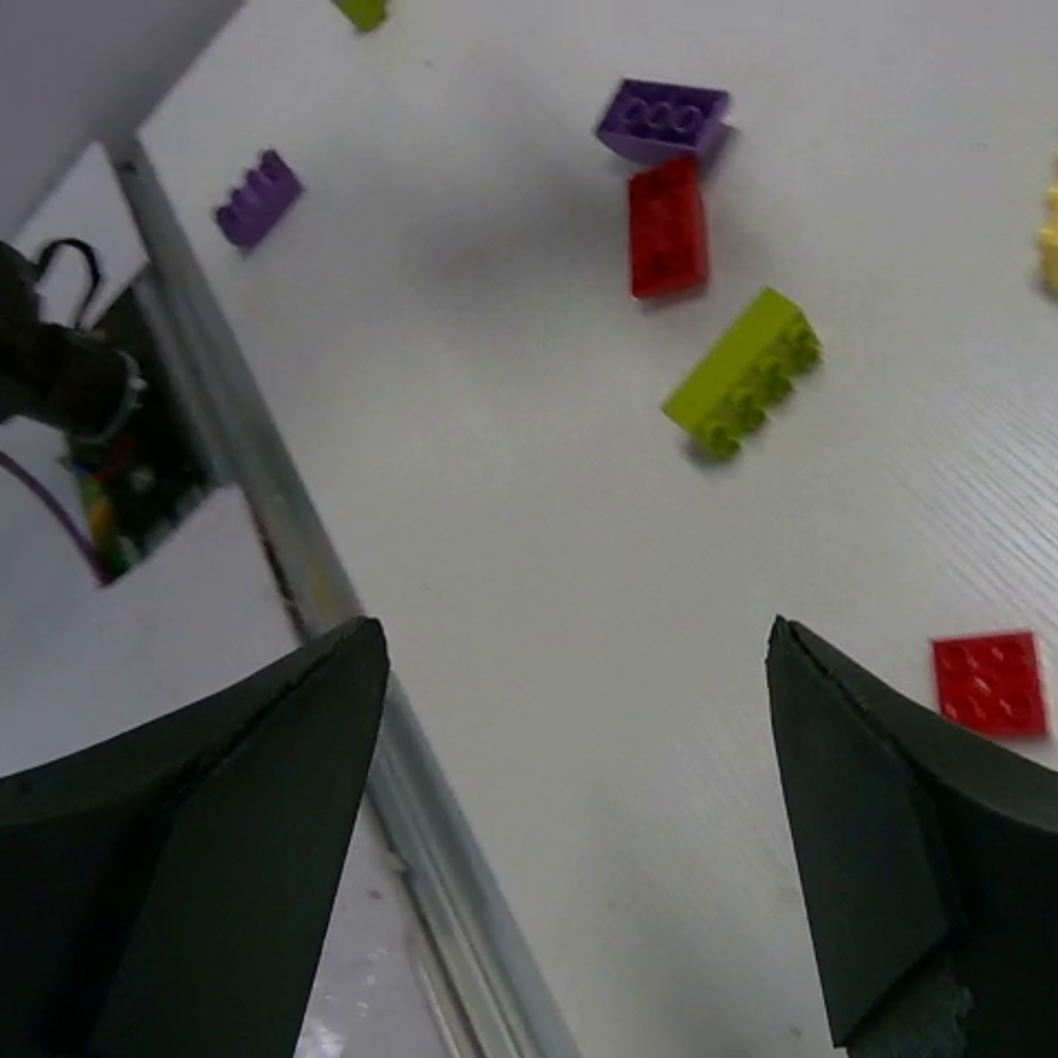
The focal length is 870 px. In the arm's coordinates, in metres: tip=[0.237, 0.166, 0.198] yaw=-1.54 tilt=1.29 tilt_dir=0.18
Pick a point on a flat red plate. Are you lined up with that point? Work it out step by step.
Flat red plate: pixel (988, 682)
Spot straight below the gripper: (839, 756)
Gap right in the image ≈ 0.054 m
Gap up in the image ≈ 0.017 m
Image right, in the arm's axes = (cos(yaw), sin(yaw)) = (cos(-1.54), sin(-1.54)) = (0.031, -1.000)
Image up, in the arm's axes = (-sin(yaw), cos(yaw)) = (1.000, 0.031)
Move = gap right · image right + gap up · image up = 0.054 · (0.031, -1.000) + 0.017 · (1.000, 0.031) = (0.019, -0.053) m
New position = tip + move = (0.237, 0.166) + (0.019, -0.053) = (0.256, 0.113) m
Distance to move = √(0.019² + (-0.053)²) = 0.056 m
Lined up (within 0.02 m)? 0.056 ≥ 0.02, so no
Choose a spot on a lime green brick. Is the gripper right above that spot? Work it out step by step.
Lime green brick: pixel (743, 371)
Spot straight below the gripper: (839, 756)
Gap right in the image ≈ -0.016 m
Gap up in the image ≈ 0.141 m
Image right, in the arm's axes = (cos(yaw), sin(yaw)) = (cos(-1.54), sin(-1.54)) = (0.031, -1.000)
Image up, in the arm's axes = (-sin(yaw), cos(yaw)) = (1.000, 0.031)
Move = gap right · image right + gap up · image up = -0.016 · (0.031, -1.000) + 0.141 · (1.000, 0.031) = (0.141, 0.020) m
New position = tip + move = (0.237, 0.166) + (0.141, 0.020) = (0.378, 0.186) m
Distance to move = √(0.141² + 0.020²) = 0.142 m
Lined up (within 0.02 m)? 0.142 ≥ 0.02, so no
